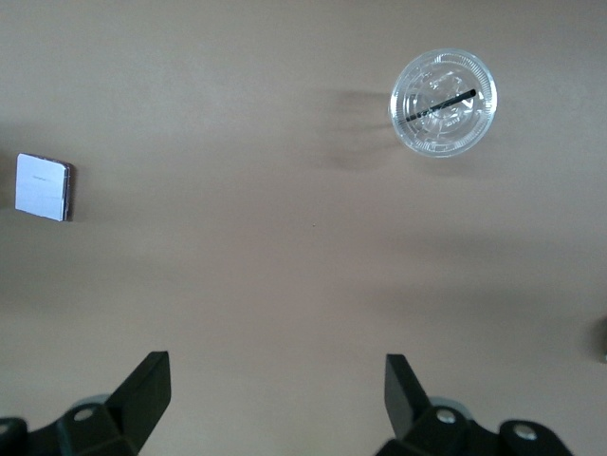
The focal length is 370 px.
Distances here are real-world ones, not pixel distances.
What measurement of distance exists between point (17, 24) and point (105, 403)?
2.004ft

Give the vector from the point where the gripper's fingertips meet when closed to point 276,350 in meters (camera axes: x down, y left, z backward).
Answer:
(0.126, 0.035, -0.402)

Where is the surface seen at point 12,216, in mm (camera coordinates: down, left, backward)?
(-21, 451, -560)

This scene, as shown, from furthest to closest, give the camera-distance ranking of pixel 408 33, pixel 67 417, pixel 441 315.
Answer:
pixel 441 315, pixel 408 33, pixel 67 417

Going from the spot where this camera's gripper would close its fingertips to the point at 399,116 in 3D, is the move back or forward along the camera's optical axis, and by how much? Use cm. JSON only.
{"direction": "forward", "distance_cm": 19.9}

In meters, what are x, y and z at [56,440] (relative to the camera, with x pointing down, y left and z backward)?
(0.057, 0.067, -0.098)

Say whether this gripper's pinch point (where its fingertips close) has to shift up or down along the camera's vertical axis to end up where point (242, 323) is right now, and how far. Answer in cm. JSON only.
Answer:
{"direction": "down", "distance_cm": 8.4}

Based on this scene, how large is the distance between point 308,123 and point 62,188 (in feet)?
1.216

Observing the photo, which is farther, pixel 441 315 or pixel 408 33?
pixel 441 315

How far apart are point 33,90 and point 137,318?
1.194ft

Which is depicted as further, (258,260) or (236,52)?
(258,260)

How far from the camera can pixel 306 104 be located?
490mm

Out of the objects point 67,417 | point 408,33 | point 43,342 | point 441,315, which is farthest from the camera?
point 43,342

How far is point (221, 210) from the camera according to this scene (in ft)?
1.736

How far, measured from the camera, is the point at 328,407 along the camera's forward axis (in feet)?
1.896

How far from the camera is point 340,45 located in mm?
471

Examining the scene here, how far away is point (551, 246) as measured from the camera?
499 millimetres

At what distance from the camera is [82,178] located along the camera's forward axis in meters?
0.538

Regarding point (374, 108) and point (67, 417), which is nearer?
point (67, 417)

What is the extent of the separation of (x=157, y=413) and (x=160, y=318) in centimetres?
47.2

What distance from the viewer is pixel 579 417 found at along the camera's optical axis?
544 mm

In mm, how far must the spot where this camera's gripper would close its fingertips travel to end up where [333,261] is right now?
370

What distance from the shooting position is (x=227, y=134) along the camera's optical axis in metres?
0.507

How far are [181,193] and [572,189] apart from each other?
535 millimetres

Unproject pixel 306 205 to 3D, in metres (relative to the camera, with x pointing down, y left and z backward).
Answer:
(-0.033, -0.001, -0.518)

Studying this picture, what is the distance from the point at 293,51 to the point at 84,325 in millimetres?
527

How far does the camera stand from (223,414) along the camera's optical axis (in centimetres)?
59.9
